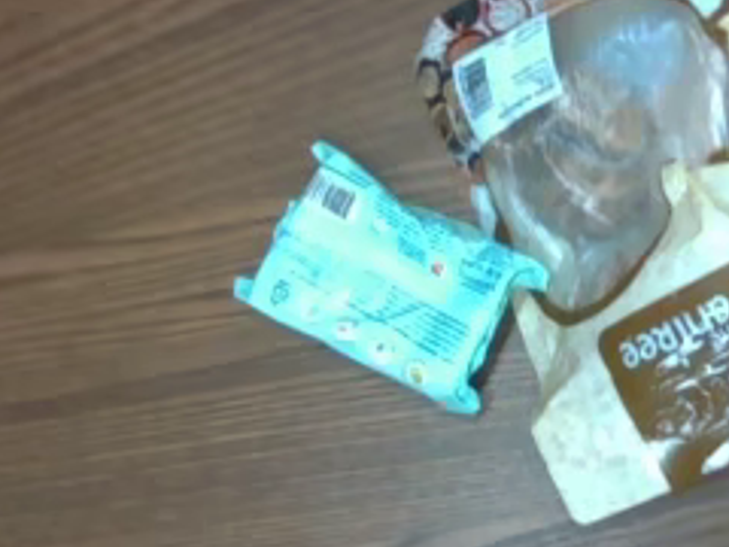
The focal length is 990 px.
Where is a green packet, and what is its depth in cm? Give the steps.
Pixel: (390, 278)
Edge pixels: (351, 356), (431, 213)
Size in pixels = √((431 − 351)² + (356 − 213)²) = 164 px
Real size ≈ 6.9 cm
Distance = focal length × real size ÷ size in pixels = 990 × 6.9 ÷ 164 = 41.7 cm
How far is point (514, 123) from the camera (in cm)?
39.6
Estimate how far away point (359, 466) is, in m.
0.436
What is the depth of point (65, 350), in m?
0.468
